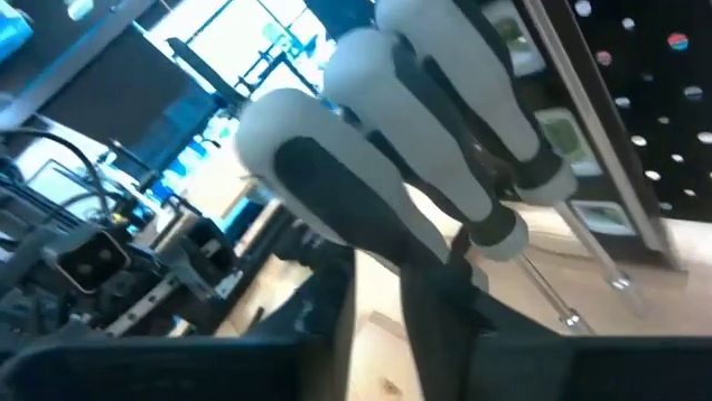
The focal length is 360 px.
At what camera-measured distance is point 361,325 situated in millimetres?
361

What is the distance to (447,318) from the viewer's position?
2.63 inches

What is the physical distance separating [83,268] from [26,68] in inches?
156.90

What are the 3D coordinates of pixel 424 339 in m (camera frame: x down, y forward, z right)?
(0.031, 0.080, 0.015)

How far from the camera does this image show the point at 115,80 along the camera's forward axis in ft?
11.24

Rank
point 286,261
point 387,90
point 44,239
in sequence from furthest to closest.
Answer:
point 286,261, point 44,239, point 387,90

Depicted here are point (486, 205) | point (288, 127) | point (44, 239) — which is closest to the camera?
point (288, 127)

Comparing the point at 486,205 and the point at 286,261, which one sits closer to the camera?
the point at 486,205

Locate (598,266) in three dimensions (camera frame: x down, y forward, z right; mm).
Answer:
(44, 243, 162)

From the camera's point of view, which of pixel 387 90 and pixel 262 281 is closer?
pixel 387 90

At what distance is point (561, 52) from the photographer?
0.423 ft

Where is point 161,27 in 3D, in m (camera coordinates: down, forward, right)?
(-1.774, 3.681, -1.993)

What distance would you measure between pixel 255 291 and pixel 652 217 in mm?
511

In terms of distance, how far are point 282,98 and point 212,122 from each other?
3.98 m

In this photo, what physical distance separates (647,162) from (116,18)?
4.40m

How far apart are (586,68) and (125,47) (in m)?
4.30

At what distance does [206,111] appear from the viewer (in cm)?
383.2

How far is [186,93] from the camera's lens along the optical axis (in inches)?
146.48

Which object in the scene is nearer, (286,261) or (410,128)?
(410,128)

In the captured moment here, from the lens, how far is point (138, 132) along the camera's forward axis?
11.523 ft

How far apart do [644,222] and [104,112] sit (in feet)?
13.63

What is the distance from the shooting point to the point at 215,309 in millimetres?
578

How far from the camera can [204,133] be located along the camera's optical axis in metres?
3.67
